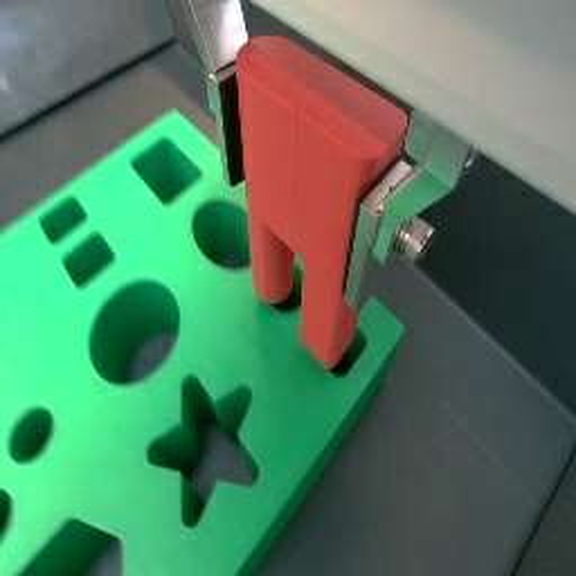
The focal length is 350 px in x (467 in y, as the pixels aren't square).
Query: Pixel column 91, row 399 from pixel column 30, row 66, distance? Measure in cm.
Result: Pixel column 91, row 399 and pixel column 30, row 66 are 33.3 cm apart.
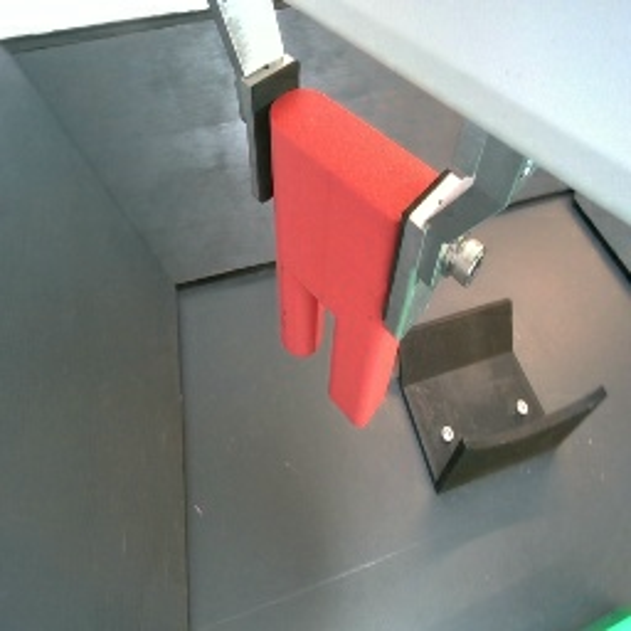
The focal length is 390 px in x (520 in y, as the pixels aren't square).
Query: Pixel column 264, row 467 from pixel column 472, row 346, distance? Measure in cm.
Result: Pixel column 264, row 467 and pixel column 472, row 346 are 21.4 cm apart.
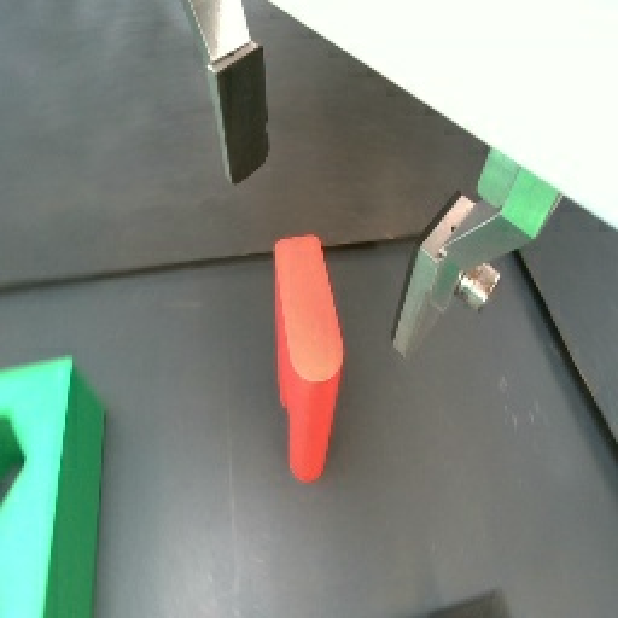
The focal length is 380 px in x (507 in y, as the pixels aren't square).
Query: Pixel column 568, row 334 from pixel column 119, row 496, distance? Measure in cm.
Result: Pixel column 568, row 334 and pixel column 119, row 496 are 32.3 cm apart.
